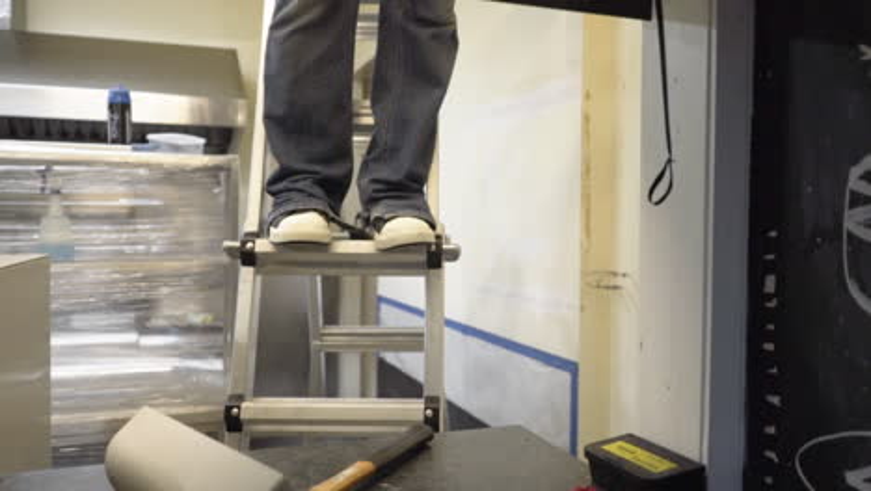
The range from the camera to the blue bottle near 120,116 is 2.82 m.
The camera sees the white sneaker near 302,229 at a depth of 1.64 m.
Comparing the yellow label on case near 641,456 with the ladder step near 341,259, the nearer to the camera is the yellow label on case.
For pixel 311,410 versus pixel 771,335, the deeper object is pixel 311,410.
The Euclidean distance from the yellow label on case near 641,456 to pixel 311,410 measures 0.62 m.
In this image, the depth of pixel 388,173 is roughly 1.83 m.
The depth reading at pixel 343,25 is 1.79 m.
